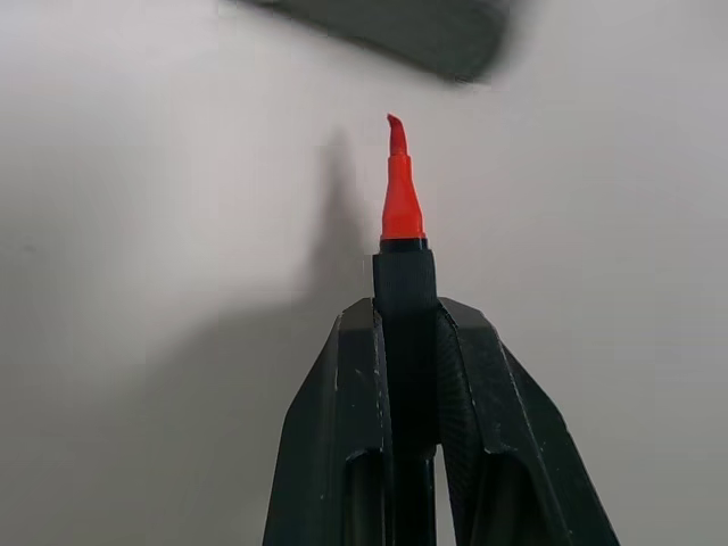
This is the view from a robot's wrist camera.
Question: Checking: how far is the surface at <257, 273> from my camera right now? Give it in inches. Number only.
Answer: 4.3

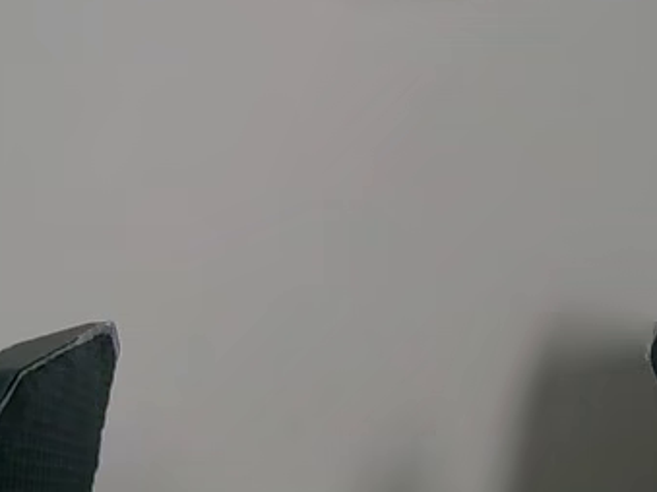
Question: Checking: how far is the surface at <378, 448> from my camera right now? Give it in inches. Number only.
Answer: 6.7

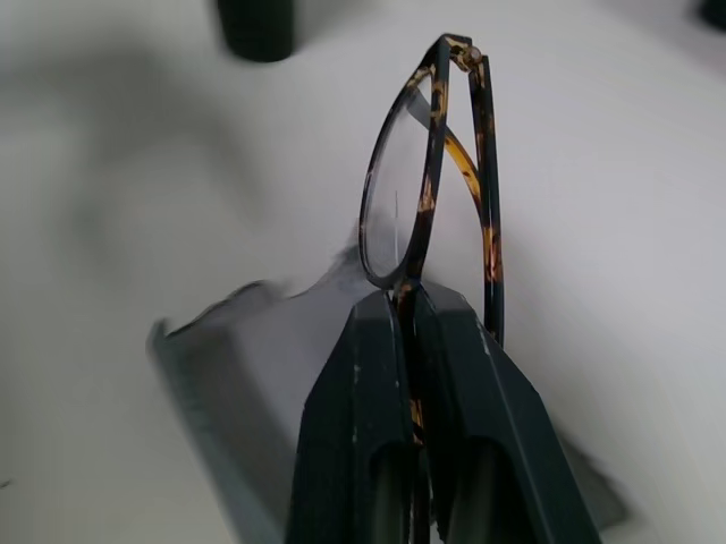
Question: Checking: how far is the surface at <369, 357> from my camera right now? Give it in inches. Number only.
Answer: 2.7

